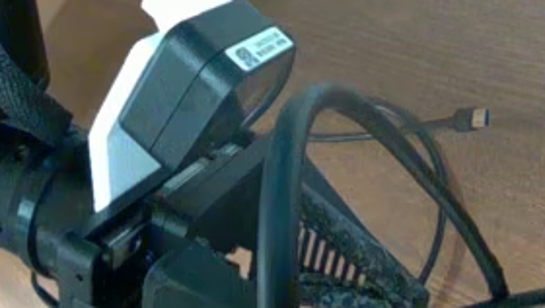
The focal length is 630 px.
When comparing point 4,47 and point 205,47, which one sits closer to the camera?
point 205,47

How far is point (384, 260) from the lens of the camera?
232mm

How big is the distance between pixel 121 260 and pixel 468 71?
14.59 inches

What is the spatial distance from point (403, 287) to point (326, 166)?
0.982ft

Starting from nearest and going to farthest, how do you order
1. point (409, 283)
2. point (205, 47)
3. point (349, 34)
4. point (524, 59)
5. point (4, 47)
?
point (205, 47)
point (4, 47)
point (409, 283)
point (524, 59)
point (349, 34)

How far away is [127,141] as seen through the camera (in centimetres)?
19.7

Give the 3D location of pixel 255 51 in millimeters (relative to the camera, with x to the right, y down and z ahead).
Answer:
(-5, -29, 182)

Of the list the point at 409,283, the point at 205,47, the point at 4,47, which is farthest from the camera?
the point at 409,283

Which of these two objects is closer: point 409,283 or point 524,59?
point 409,283

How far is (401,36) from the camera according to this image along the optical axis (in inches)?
21.57

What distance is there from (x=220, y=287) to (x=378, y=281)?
2.93 inches

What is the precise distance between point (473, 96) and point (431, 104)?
0.03m

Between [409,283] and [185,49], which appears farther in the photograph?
[409,283]

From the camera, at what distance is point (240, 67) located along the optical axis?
175mm

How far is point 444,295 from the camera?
1.363 ft

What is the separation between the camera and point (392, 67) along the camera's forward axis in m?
0.54

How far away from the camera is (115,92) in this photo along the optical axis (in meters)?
0.19

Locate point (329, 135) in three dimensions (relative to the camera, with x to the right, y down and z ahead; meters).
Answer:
(0.049, -0.015, 0.540)

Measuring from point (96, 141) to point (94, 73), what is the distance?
2.157 ft

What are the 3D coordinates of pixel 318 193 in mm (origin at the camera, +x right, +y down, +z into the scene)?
(17, 15, 238)

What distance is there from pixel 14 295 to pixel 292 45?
2.017 feet

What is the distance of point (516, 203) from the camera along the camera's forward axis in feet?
1.37

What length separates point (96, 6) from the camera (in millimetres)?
916
